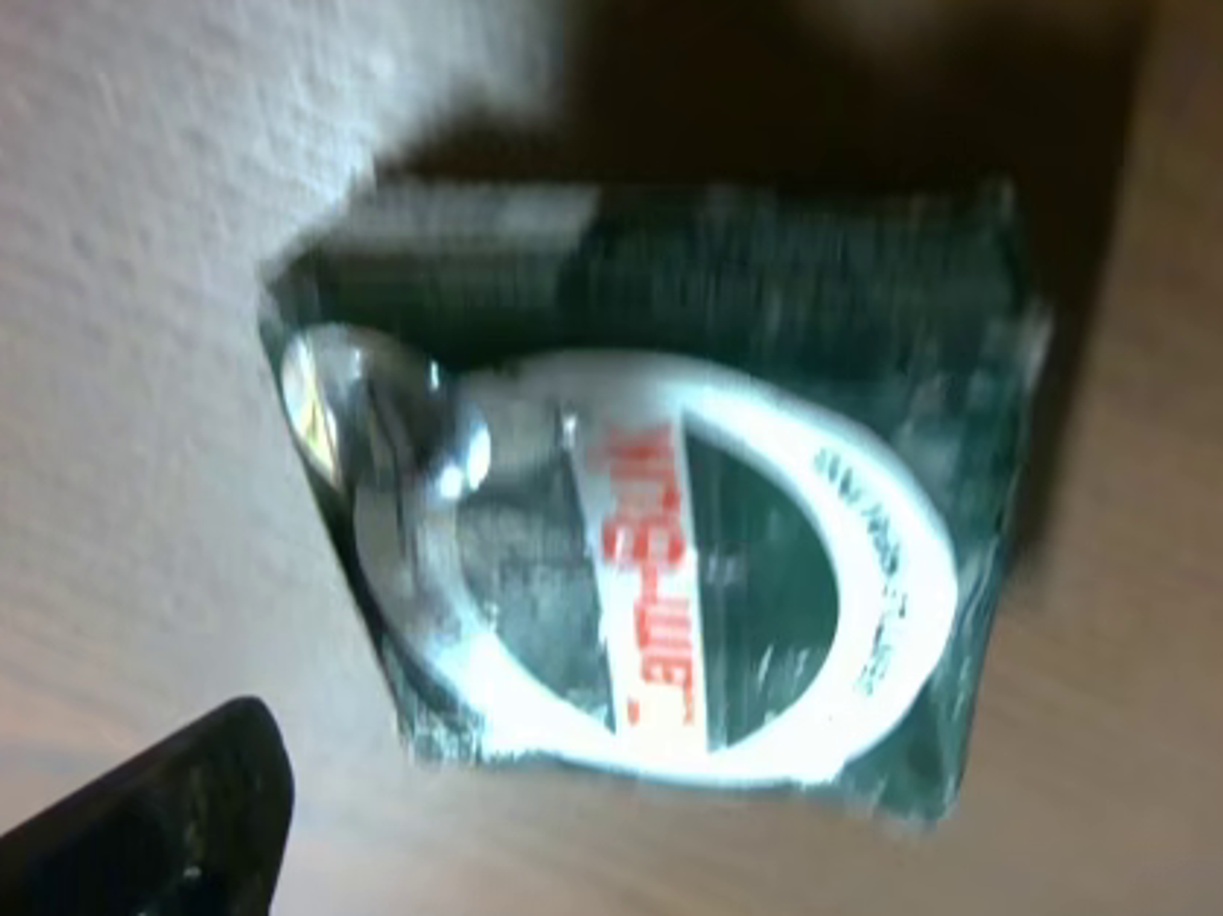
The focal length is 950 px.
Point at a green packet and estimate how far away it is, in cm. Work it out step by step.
Position in the image: (701, 590)
Edge pixels: (322, 504), (1011, 504)
Apparent span = 1011 - 322 = 689 px
Real span ~ 5.9 cm
Distance = focal length * real span / apparent span = 950 * 5.9 / 689 = 8.1 cm
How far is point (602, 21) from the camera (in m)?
0.081
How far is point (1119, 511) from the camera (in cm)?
10.7
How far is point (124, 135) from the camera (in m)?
0.092
